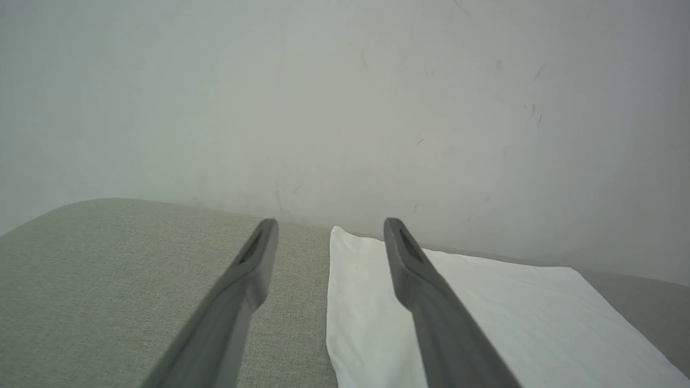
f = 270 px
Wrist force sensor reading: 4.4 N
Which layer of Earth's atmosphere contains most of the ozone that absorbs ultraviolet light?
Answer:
Most of that ozone is found in the stratosphere.
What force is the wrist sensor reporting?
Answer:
The wrist sensor is reporting a force of 4.4 N.
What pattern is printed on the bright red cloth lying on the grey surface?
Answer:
The cloth is plain white, not red.
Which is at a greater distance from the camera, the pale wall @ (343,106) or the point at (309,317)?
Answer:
the pale wall @ (343,106)
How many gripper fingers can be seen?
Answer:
Two fingers.
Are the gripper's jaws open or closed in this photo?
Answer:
The gripper is open, with a clear gap between its fingers.
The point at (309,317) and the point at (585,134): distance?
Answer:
approximately 52.8 cm
